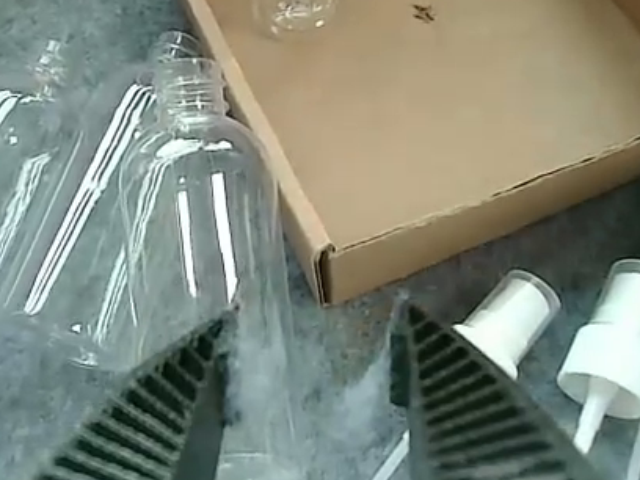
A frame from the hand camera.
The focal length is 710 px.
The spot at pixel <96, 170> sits 24.5 centimetres from the camera.
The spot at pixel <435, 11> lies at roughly 26.8 centimetres from the camera.
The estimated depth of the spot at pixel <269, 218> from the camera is 19.0 centimetres.
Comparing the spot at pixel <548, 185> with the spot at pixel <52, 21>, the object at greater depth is the spot at pixel <52, 21>.
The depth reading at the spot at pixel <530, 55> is 25.7 centimetres.
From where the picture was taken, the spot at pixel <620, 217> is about 23.2 centimetres away.
